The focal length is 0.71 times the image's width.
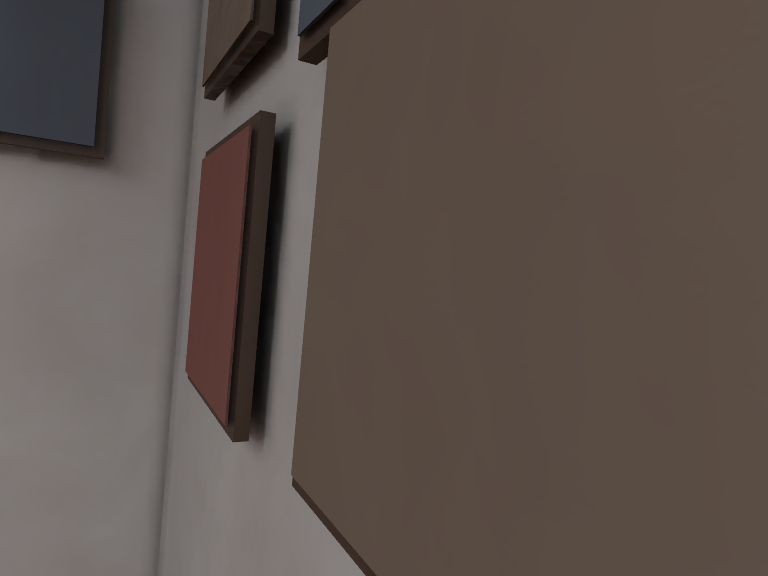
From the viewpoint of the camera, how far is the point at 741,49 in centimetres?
14.6

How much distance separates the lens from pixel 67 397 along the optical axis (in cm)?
121.8

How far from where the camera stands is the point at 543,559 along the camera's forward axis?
7.67 inches

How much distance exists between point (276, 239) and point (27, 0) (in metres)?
0.866

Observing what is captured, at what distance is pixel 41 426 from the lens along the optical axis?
1199mm

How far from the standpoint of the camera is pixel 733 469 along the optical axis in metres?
0.141

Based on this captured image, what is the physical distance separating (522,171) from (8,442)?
1331mm

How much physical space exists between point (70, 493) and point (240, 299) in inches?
36.21

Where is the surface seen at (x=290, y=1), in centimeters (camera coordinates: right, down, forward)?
(-11.2, -34.4, 66.6)

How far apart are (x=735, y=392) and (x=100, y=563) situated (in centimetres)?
148.3

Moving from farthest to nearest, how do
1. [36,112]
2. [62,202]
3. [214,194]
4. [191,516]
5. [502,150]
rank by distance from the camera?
1. [62,202]
2. [36,112]
3. [191,516]
4. [214,194]
5. [502,150]

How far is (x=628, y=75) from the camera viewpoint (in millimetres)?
176

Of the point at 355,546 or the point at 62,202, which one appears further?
the point at 62,202

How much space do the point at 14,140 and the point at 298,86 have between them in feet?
2.605

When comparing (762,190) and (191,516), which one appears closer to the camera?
(762,190)

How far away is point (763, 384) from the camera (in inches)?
5.34

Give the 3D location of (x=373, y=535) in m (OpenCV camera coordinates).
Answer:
(-0.006, 0.136, 0.305)

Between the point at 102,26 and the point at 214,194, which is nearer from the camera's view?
the point at 214,194

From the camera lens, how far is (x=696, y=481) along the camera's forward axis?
0.488 ft

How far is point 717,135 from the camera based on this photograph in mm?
150

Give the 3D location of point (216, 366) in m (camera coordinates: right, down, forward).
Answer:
(-0.208, 0.098, 0.690)

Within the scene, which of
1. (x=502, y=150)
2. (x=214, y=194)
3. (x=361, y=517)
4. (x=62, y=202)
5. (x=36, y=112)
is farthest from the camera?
(x=62, y=202)

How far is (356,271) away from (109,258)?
42.17 inches
